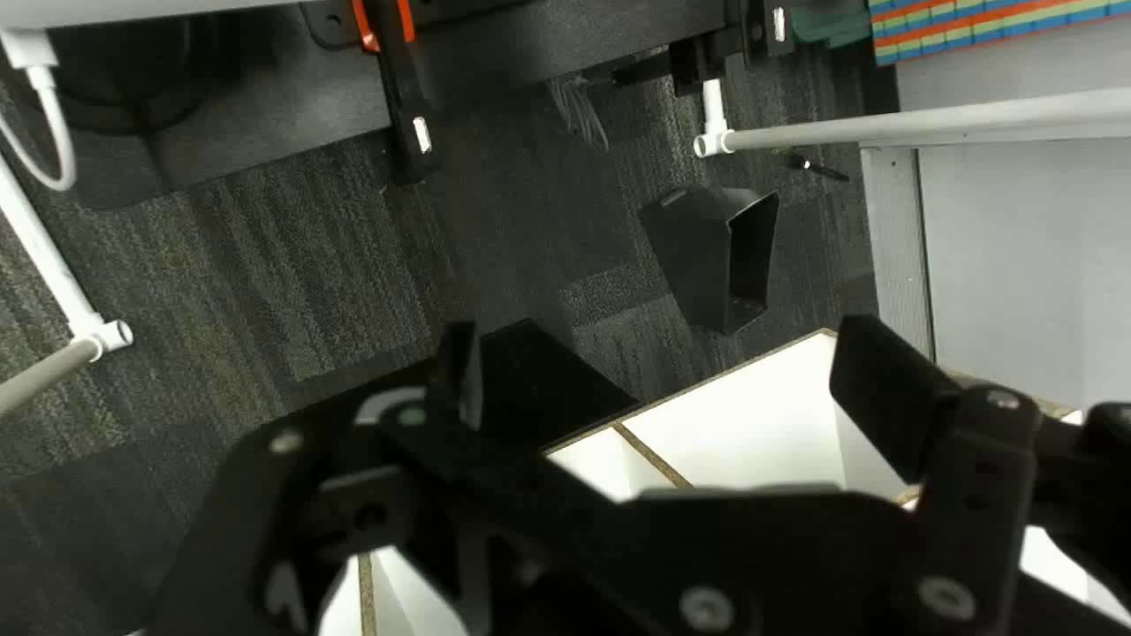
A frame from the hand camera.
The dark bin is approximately 0.215 m in width.
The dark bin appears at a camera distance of 1.119 m.
